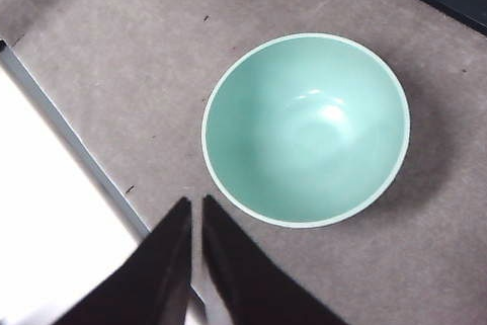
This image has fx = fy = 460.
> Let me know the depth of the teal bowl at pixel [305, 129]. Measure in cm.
~32.4cm
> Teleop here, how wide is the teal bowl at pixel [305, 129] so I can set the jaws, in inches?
~4.8in
